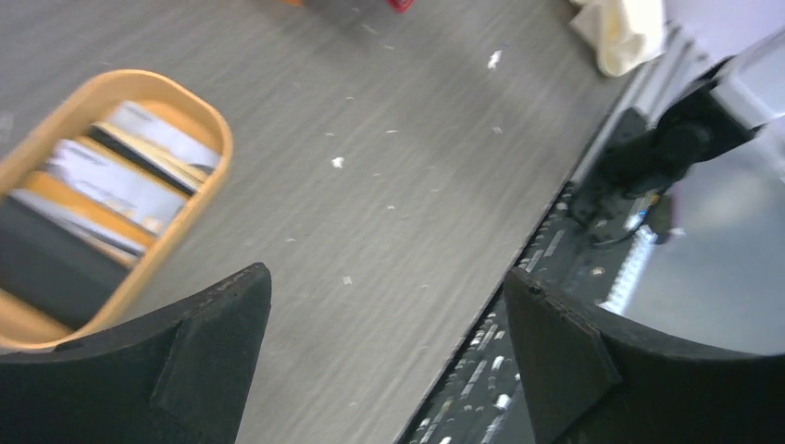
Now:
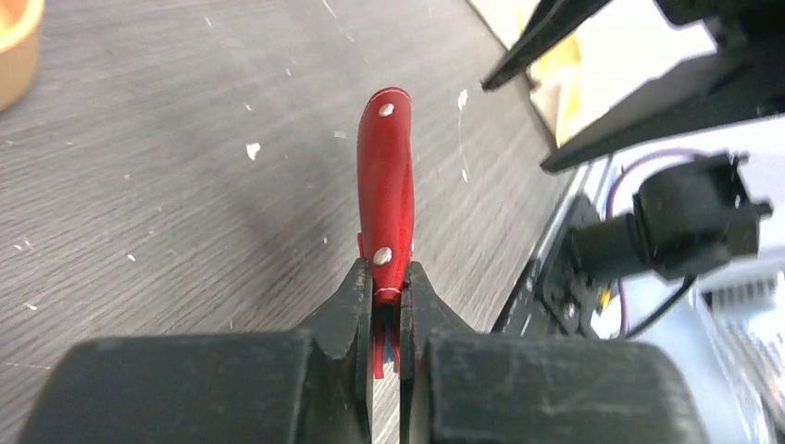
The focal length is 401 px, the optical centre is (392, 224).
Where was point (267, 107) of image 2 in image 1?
[341, 129]
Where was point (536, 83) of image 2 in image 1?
[580, 7]
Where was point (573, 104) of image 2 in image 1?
[613, 24]
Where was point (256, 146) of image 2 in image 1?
[339, 158]
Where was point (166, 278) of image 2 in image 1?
[308, 247]
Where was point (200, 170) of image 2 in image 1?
[312, 184]
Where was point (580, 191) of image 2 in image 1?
[630, 107]
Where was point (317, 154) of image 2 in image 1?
[378, 150]
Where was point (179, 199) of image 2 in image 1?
[305, 204]
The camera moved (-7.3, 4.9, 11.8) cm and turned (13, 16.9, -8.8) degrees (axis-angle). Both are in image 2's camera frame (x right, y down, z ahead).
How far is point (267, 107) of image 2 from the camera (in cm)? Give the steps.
In image 1: (341, 129)
Lens distortion: small
Corrected for the turn = (341, 129) rotated by (-13, -16.9, 8.8) degrees = (225, 202)
Disparity in y = 202 − 107 = 95 px
Pixels from centre = 202 − 224 = -22 px
Depth = (focal length × move down − pixels from centre × move ahead) / disparity = (401 × 4.9 − (-22) × 11.8) / 95 = (1964.9 − (-259.6)) / 95 = 2224.5 / 95 = 23.4 cm
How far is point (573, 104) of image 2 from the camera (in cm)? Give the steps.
In image 1: (613, 24)
Lens distortion: small
Corrected for the turn = (613, 24) rotated by (-13, -16.9, 8.8) degrees = (484, 164)
Disparity in x = 484 − 573 = -89 px
Pixels from centre = 484 − 392 = 92 px
Depth = (focal length × move right − pixels from centre × move ahead) / disparity = (401 × (-7.3) − 92 × 11.8) / (-89) = (-2927.3 − 1085.6) / (-89) = -4012.9 / (-89) = 45.1 cm
